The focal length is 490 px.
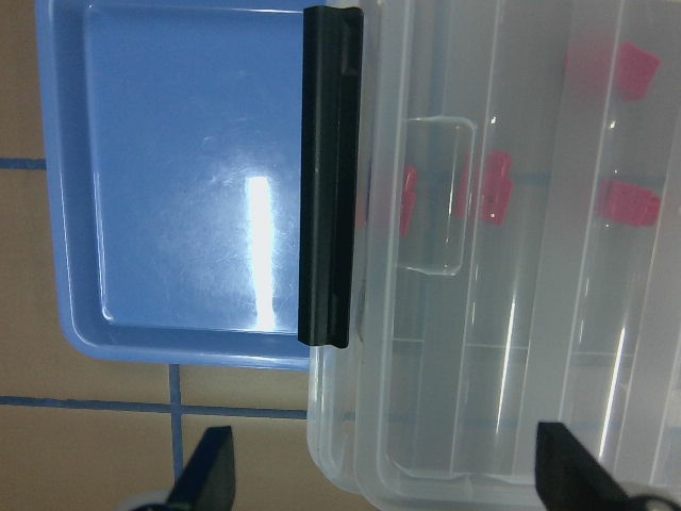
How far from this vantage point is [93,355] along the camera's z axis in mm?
432

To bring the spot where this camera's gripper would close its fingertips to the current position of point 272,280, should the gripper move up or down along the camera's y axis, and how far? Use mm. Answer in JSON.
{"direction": "up", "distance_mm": 37}

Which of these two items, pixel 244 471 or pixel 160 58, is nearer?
pixel 160 58

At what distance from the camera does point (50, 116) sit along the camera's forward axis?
38.9 cm

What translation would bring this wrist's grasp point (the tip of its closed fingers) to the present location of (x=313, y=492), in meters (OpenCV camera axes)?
(-0.042, 0.176, 0.330)

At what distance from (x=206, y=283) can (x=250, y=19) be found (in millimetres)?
223

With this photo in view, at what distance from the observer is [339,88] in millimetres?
234

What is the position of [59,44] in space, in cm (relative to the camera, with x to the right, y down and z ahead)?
(-22.1, -16.6, 38.1)

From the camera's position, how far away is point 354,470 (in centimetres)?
30.1

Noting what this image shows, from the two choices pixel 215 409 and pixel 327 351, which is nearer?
pixel 327 351

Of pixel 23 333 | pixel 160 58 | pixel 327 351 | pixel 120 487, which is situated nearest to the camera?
pixel 327 351

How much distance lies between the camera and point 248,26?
0.394m

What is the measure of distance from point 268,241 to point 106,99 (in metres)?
0.177

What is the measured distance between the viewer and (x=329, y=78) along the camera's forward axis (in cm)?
23.3

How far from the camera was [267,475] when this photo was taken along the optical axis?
487 mm

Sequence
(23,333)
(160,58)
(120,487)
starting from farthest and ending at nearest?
(120,487), (23,333), (160,58)

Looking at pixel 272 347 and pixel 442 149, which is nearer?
pixel 442 149

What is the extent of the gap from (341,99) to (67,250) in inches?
11.71

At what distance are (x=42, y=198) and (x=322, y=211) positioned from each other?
0.316 m

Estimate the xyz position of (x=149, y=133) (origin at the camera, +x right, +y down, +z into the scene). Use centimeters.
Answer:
(-16.3, -10.4, 41.5)

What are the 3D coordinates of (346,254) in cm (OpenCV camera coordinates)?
(0.2, -0.1, 25.1)

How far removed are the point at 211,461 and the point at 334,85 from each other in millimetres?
175

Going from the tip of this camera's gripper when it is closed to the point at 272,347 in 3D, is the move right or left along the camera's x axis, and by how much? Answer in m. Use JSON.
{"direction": "left", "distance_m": 0.075}

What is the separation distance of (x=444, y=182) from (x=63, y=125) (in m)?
0.312

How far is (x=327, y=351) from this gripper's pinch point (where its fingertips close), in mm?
110

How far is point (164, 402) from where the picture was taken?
0.474 m

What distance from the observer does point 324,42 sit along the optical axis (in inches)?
9.05
